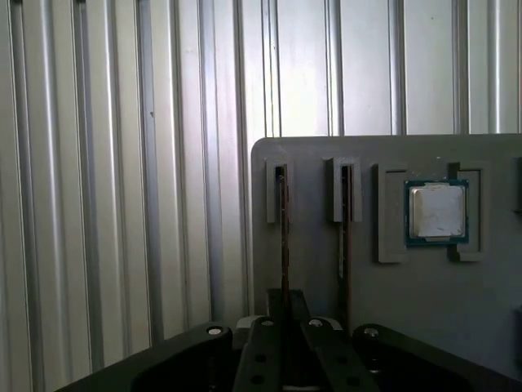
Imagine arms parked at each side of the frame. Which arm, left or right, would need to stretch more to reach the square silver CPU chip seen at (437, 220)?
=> left
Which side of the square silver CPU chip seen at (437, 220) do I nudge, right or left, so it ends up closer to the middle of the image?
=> right
